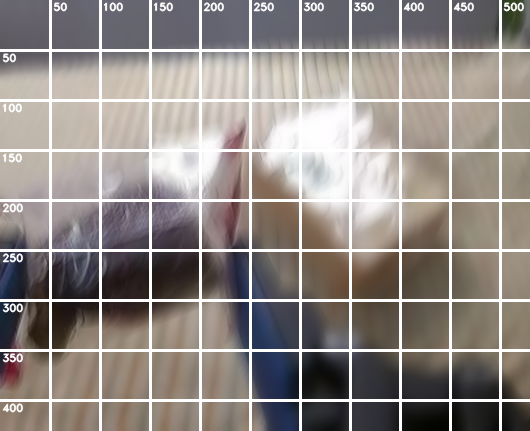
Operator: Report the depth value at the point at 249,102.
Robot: about 35.4 centimeters
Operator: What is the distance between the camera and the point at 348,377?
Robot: about 7.7 centimeters
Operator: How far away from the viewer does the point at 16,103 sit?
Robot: about 35.1 centimeters
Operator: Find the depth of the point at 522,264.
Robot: about 25.7 centimeters
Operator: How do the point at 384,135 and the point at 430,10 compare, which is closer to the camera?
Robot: the point at 384,135
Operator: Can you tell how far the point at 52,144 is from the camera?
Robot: about 32.0 centimeters
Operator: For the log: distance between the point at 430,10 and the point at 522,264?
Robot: about 70.8 centimeters
